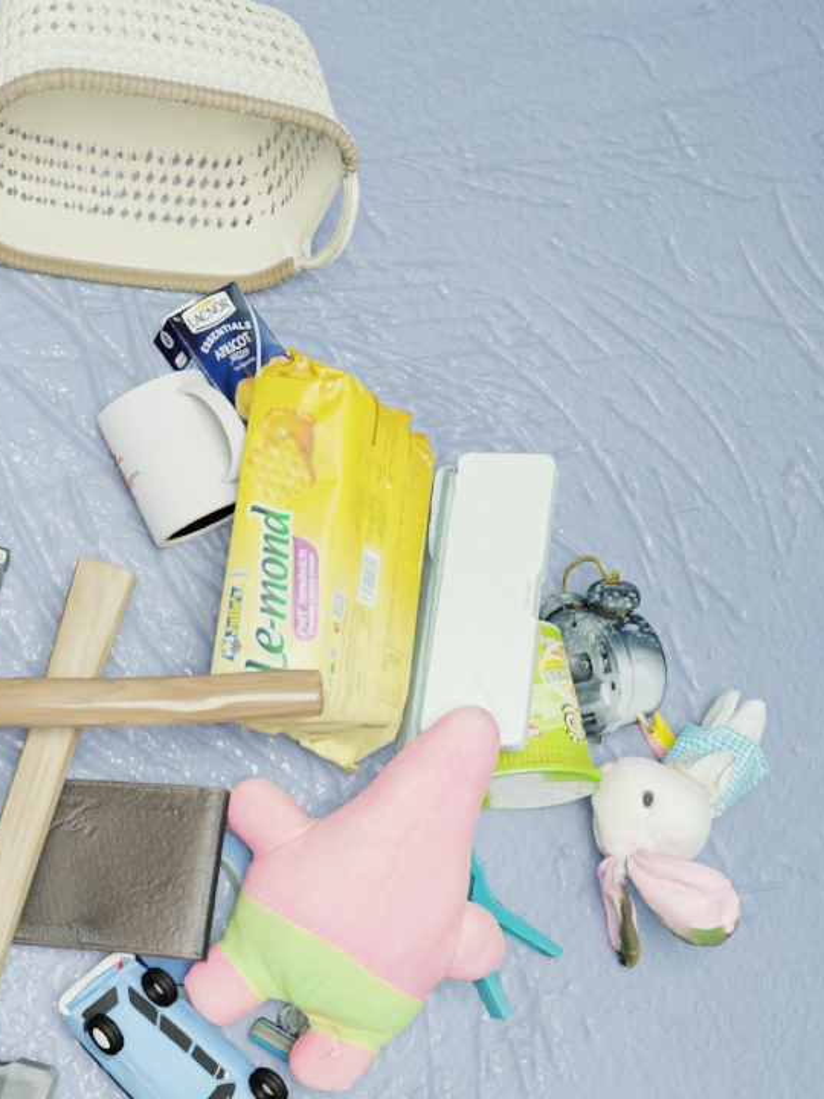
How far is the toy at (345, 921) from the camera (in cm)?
81.9
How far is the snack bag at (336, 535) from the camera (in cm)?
86.6
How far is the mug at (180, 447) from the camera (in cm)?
88.1
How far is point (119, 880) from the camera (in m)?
0.792
